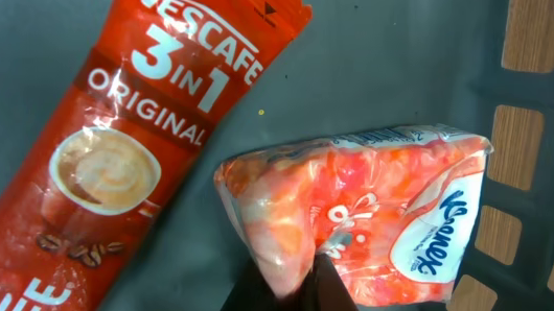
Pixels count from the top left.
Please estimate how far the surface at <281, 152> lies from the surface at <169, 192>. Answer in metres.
~0.03 metres
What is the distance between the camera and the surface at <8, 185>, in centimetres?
~7 centimetres
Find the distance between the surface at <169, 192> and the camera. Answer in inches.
~3 inches
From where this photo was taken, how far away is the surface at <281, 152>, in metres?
~0.08 metres
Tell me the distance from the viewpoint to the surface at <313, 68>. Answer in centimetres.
~9 centimetres
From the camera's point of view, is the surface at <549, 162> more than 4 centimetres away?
Yep
